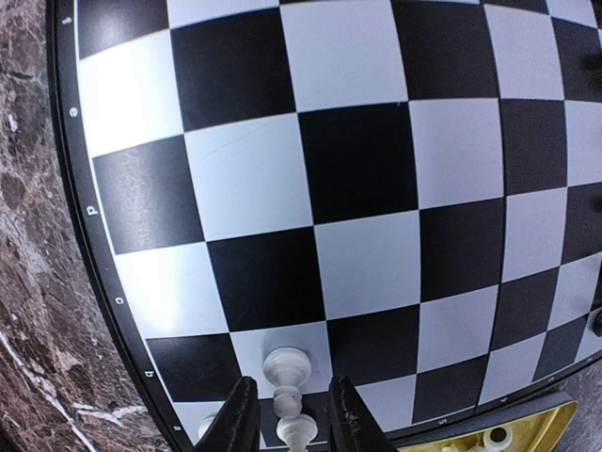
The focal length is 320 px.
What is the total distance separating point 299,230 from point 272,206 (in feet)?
0.033

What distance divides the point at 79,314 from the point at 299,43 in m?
0.135

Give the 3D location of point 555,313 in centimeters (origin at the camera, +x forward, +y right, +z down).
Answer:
(10.3, 11.2, 3.7)

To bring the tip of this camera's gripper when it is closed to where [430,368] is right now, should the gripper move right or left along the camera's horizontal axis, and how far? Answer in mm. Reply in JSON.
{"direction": "right", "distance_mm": 52}

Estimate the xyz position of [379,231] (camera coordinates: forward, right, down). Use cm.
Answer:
(9.1, 2.5, 0.1)

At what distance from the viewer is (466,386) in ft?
0.362

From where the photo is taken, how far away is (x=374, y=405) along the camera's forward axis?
0.362 feet

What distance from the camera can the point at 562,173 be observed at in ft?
0.286

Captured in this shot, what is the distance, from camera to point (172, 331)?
10.0 cm

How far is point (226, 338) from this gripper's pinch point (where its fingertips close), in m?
0.028

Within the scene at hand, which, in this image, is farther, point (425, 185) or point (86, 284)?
point (86, 284)

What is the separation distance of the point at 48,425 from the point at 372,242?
224 millimetres

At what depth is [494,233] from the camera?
3.64 inches

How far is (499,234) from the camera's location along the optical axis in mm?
92

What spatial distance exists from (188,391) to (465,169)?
122mm

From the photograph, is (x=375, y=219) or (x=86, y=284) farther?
(x=86, y=284)

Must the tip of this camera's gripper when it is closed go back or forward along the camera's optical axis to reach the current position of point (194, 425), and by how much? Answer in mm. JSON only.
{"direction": "forward", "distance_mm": 18}

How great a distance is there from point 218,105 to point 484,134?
79 mm

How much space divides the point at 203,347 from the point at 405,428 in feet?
0.306

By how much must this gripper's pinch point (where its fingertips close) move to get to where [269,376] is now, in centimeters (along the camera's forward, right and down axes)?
(0.6, -0.8, -0.2)

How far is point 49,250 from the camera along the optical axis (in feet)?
0.356

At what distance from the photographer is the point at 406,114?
0.083 metres

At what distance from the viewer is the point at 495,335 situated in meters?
0.104

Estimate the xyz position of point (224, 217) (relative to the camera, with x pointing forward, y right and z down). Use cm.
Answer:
(9.0, -1.9, -0.3)
